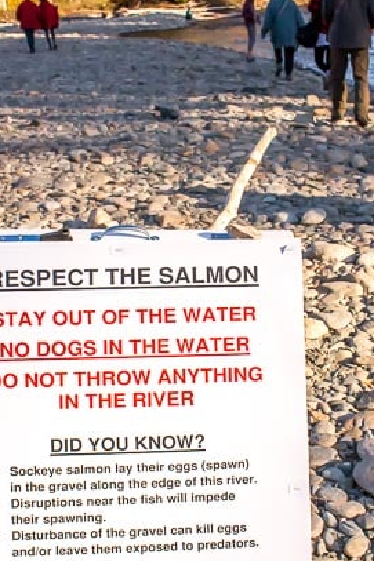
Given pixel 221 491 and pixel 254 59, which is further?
pixel 254 59

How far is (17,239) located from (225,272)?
482 millimetres

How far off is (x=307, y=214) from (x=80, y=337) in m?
5.20

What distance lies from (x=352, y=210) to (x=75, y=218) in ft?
7.35

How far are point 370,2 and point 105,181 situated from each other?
402 cm

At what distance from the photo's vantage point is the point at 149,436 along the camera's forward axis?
6.88 feet

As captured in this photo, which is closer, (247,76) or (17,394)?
(17,394)

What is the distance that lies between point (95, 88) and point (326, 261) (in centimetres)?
1086

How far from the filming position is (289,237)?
6.83 feet

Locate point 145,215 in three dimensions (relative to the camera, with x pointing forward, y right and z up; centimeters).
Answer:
(705, -32, 50)

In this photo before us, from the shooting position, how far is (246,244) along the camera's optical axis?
2.05 m

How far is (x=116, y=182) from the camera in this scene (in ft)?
27.6

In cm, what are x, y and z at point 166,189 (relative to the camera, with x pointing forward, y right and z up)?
(805, -18, 81)

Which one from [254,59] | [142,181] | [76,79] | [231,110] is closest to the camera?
[142,181]

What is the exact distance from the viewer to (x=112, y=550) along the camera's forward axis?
212cm

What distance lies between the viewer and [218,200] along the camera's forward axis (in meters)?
7.59

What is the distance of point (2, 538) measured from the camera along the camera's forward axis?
210 cm

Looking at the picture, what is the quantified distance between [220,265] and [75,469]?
58 centimetres

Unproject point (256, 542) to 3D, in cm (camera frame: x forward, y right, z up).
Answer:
(214, 16, -62)

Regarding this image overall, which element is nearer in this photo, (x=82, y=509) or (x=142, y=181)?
(x=82, y=509)

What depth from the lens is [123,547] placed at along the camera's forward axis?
2.12 m

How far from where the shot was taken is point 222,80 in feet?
56.8

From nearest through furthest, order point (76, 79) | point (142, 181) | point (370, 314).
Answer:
point (370, 314), point (142, 181), point (76, 79)
